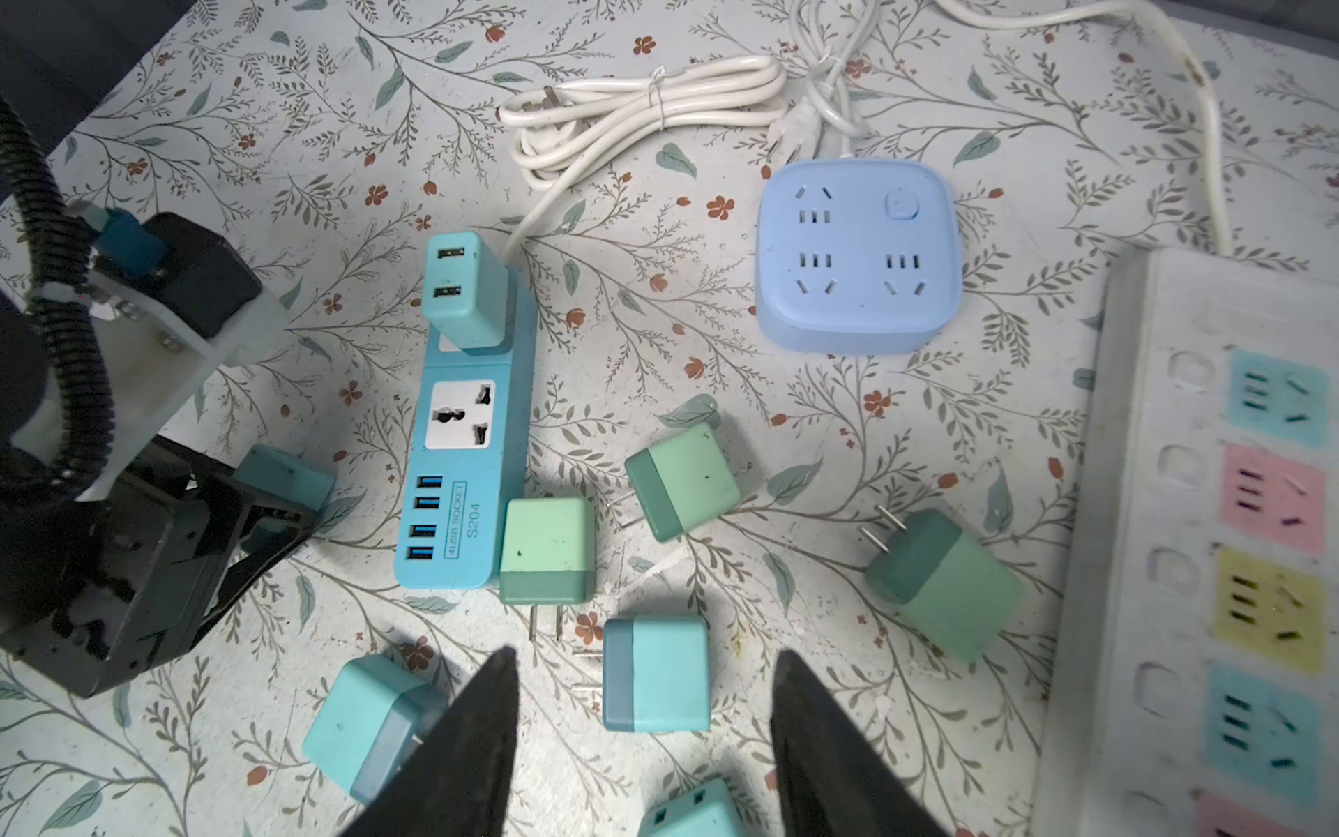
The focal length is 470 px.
Is the square blue socket block at pixel 657,684 wider than what fits between fingers that open to 2 cm?
Answer: Yes.
To get to the square blue socket block at pixel 657,684, must the teal plug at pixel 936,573 move right or left in the picture?
Answer: Left.
